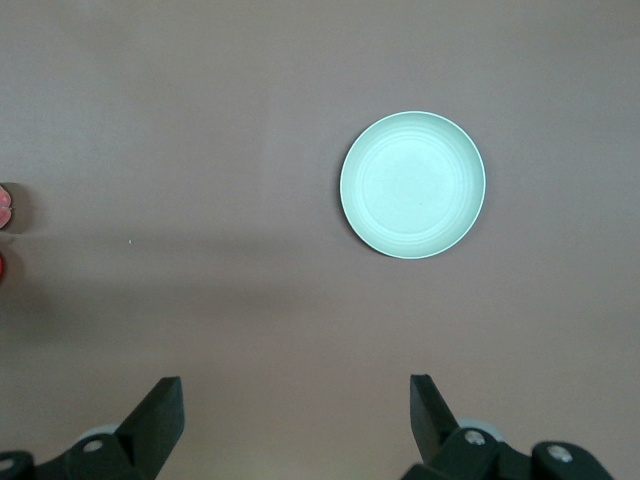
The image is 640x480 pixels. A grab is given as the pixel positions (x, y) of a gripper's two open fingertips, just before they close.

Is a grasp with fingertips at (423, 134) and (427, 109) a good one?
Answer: Yes

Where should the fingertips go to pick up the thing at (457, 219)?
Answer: [[410, 230], [410, 263]]

